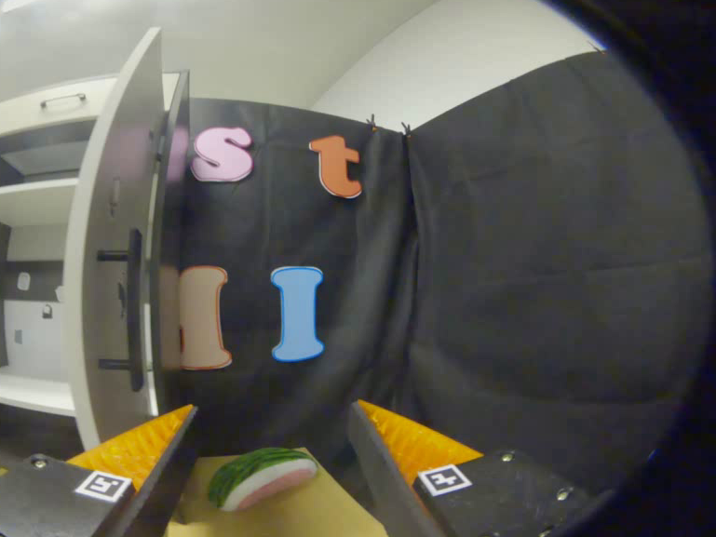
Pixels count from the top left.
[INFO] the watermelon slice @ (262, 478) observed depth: 0.491 metres
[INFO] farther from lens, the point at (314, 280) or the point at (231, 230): the point at (314, 280)
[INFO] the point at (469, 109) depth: 0.912 metres
